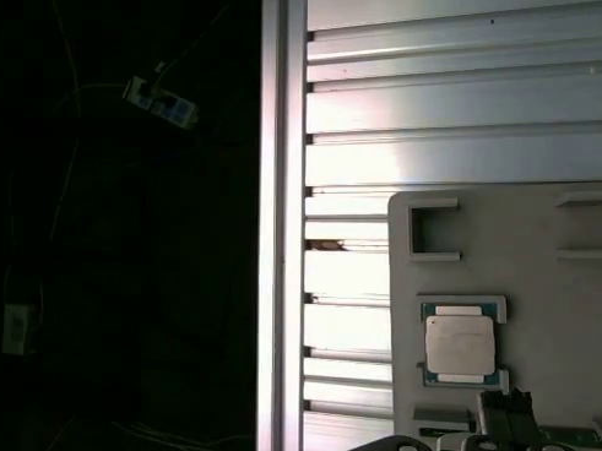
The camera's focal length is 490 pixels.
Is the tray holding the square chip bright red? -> No, the tray holding the chip is grey.
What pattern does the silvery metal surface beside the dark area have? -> It has parallel grooves running across it.
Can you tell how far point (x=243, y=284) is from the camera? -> around 1336mm
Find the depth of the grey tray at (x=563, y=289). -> around 296mm
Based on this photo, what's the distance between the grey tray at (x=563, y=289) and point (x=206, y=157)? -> around 1206mm
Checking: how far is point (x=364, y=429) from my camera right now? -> around 341mm
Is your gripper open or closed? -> I can't tell for sure, because only a part of the gripper shows at the bottom edge of the view.
